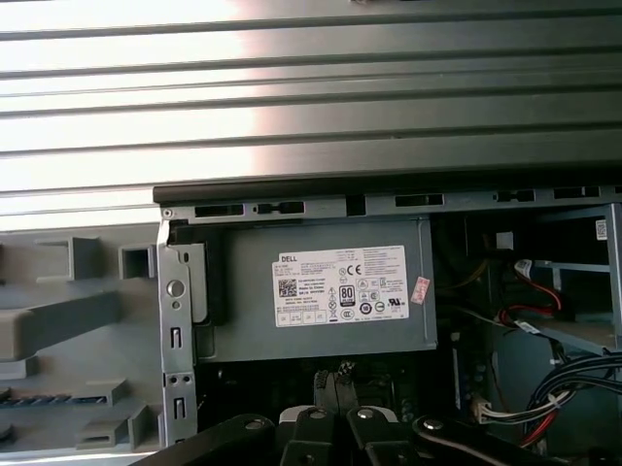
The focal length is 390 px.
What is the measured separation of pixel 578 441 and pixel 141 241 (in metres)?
0.48

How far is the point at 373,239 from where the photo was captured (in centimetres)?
22.4

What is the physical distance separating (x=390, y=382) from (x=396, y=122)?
254 mm

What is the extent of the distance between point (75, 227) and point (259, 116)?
213 millimetres

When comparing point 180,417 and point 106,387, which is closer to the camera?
point 180,417

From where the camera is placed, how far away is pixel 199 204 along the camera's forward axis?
21.3 centimetres

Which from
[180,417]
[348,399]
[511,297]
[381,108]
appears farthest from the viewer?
[381,108]

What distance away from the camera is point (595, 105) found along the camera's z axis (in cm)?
39.2

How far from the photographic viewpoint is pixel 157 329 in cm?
37.1

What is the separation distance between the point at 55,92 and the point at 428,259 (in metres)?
0.39

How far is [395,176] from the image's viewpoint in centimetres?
21.4

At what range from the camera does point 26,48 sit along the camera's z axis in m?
0.38

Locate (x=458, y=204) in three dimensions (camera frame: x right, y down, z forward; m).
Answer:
(0.084, -0.019, 0.216)

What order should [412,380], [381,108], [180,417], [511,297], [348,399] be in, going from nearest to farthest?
[348,399]
[180,417]
[511,297]
[412,380]
[381,108]

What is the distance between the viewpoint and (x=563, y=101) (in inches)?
15.40

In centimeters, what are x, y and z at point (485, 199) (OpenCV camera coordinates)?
(9.9, -2.2, 21.6)

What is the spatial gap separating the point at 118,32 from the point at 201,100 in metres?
0.11

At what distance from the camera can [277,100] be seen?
1.262 feet

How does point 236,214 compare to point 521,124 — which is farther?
point 521,124

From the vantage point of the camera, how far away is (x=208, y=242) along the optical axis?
0.700ft

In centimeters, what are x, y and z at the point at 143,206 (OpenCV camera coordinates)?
(-16.4, -3.2, 38.0)

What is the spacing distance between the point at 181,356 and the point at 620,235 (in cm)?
25.9

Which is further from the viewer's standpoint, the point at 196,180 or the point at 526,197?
the point at 196,180
